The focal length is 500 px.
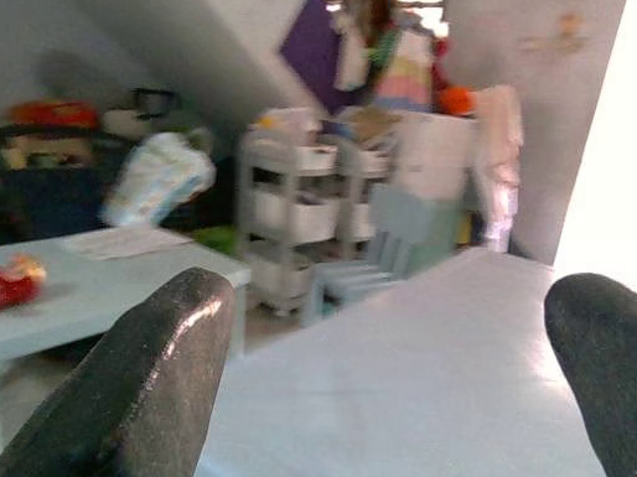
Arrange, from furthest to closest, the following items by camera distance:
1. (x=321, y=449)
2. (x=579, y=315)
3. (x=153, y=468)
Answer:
1. (x=321, y=449)
2. (x=579, y=315)
3. (x=153, y=468)

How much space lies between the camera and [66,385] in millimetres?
70

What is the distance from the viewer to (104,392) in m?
0.065

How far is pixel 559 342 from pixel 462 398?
1.131 feet

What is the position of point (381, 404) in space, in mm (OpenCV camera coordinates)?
(50, 132, 393)

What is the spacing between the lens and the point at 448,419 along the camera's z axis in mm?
380

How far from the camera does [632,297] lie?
8.2 centimetres

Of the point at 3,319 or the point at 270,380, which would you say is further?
the point at 3,319

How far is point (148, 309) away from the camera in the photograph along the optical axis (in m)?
0.082

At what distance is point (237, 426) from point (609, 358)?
304 millimetres

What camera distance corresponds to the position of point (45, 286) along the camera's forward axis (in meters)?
1.160

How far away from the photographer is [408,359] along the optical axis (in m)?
0.469

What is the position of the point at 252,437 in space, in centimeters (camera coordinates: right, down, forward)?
(-4.4, 13.3, 33.3)

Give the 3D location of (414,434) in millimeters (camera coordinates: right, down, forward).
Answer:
(70, 143, 359)

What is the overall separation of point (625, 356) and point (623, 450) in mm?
15

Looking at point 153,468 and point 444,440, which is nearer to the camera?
point 153,468

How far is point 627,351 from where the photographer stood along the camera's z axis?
0.073 metres

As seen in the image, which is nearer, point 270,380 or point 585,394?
point 585,394

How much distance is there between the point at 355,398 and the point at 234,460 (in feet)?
0.392

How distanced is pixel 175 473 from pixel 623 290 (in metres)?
0.080

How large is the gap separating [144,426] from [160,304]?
0.022 meters

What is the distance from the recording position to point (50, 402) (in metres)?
0.068

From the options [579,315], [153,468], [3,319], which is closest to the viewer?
[153,468]
